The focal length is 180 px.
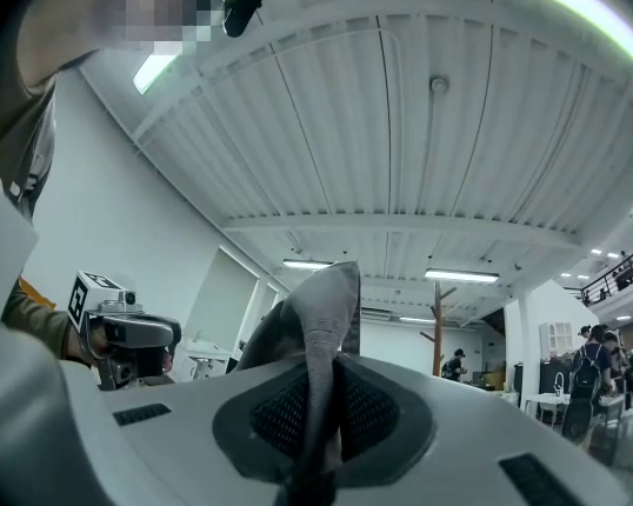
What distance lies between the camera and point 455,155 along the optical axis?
1.199 m

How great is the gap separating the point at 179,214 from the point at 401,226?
10.257 ft

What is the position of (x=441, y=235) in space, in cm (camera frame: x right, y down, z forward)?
(167.2, -25.2, 207.1)

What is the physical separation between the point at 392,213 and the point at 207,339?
148.44 inches

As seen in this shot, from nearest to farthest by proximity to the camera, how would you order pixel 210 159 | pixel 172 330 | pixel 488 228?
pixel 172 330 → pixel 488 228 → pixel 210 159

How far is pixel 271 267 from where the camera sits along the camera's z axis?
14.151 ft

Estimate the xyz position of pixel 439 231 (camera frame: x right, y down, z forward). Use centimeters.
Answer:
(138.5, -26.6, 175.8)

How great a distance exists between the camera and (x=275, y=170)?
1914 millimetres

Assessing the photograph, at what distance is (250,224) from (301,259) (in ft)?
4.346

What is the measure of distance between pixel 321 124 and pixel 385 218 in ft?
4.030

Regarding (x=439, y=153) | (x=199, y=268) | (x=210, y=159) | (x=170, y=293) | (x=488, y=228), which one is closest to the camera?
(x=439, y=153)

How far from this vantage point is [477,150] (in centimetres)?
107.1

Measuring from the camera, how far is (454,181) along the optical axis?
1.401 metres

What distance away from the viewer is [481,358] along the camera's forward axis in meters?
3.670

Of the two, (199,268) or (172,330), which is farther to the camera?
(199,268)

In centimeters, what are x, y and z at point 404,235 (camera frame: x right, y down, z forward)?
(120.2, -24.7, 228.6)

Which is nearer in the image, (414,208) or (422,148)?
(422,148)

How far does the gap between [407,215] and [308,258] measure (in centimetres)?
212.7

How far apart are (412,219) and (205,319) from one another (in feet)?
12.150

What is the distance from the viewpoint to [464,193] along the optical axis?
4.780 feet

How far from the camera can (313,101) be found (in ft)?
3.950

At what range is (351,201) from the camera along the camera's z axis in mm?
2052

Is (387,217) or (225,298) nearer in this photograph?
(387,217)
